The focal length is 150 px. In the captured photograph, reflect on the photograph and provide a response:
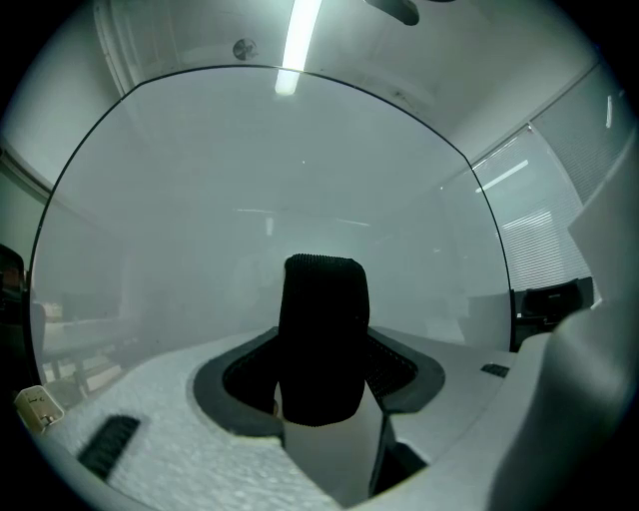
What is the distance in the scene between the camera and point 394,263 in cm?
14.2

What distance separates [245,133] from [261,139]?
24 mm

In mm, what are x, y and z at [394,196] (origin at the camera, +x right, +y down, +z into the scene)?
(93, -73, 169)

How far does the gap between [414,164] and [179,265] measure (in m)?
0.34

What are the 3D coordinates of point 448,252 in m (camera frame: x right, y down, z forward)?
(0.185, -0.004, 0.178)

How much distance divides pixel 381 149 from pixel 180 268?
0.29 metres

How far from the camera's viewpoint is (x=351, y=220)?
0.14 metres

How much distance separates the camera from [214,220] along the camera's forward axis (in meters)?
0.11

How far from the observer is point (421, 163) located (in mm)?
222

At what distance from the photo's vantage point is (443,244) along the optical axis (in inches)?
7.06

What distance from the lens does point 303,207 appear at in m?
0.13

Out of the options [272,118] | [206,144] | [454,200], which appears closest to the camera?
[206,144]

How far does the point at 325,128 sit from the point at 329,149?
51 mm

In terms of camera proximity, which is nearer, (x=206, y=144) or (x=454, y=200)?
(x=206, y=144)

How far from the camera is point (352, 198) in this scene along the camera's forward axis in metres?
0.15

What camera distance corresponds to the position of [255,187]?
0.12m

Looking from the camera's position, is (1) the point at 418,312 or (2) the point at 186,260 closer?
(2) the point at 186,260

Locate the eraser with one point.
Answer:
(322, 328)
